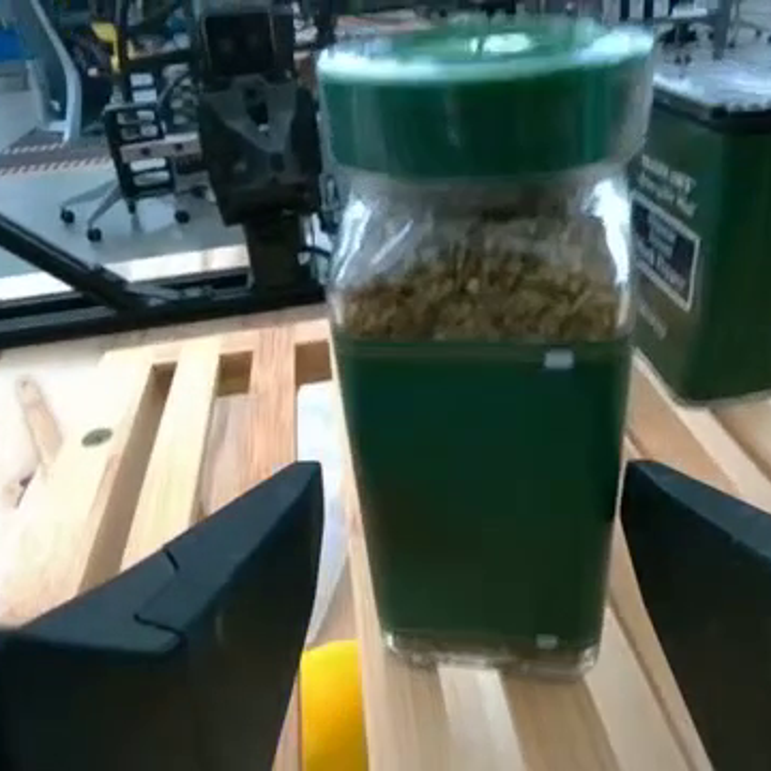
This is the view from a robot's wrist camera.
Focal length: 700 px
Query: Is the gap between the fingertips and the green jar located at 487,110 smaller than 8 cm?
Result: yes
